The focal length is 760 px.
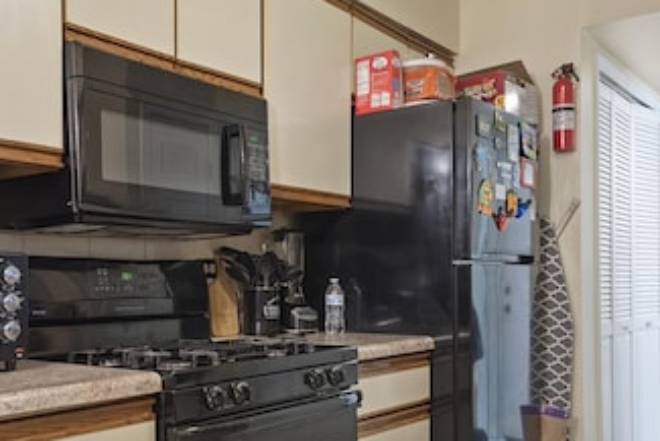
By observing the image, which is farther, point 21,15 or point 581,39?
point 581,39

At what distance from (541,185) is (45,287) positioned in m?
2.22

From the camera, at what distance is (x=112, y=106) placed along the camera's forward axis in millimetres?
1966

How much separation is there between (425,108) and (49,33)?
1397mm

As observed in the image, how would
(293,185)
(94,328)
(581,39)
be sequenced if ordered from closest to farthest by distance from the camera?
(94,328) → (293,185) → (581,39)

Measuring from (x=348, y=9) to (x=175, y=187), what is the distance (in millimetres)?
1231

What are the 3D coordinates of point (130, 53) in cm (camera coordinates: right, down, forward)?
(-55, -46, 210)

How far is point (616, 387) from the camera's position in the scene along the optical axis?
382cm

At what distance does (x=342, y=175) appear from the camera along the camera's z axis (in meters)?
2.90

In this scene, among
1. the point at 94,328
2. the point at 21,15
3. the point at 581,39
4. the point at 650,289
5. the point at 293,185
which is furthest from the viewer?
the point at 650,289

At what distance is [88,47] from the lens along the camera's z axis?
192 cm

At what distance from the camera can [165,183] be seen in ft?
6.91

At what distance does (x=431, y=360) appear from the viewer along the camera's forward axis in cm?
273

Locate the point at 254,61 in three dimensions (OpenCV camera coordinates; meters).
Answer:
(-0.25, -0.51, 2.53)

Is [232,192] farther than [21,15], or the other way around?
[232,192]

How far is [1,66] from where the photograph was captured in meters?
1.72

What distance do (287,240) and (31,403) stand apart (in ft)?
5.82

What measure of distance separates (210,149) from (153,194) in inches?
11.0

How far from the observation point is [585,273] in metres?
3.38

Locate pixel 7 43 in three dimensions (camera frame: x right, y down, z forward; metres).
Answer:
(-0.76, -0.41, 1.74)

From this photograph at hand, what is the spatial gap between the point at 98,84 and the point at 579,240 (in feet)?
7.24

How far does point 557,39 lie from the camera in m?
3.49

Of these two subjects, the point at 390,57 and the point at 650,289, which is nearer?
the point at 390,57
